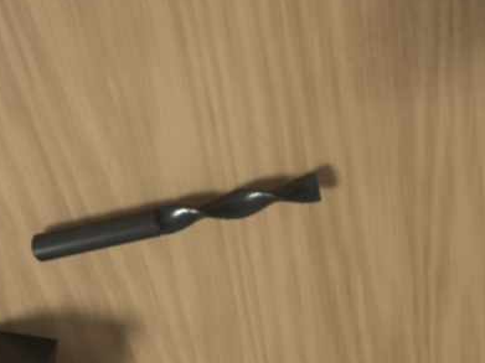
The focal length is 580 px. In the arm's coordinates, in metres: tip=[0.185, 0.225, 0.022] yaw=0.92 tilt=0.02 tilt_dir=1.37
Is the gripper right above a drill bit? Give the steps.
Drill bit: at (166, 219)
Where the gripper would land: (250, 143)
Offset right in the image ≈ -0.032 m
Offset up in the image ≈ -0.026 m
Image right, in the arm's axes = (cos(yaw), sin(yaw)) = (cos(0.92), sin(0.92)) = (0.606, 0.796)
Image up, in the arm's axes = (-sin(yaw), cos(yaw)) = (-0.796, 0.606)
Move = offset right * image right + offset up * image up = -0.032 * (0.606, 0.796) + (-0.026) * (-0.796, 0.606) = (0.001, -0.041) m
New position = tip + move = (0.185, 0.225) + (0.001, -0.041) = (0.186, 0.184) m
Length of the move = sqrt(0.001^2 + (-0.041)^2) = 0.041 m
Lined up (within 0.02 m)? 0.041 >= 0.02, so no
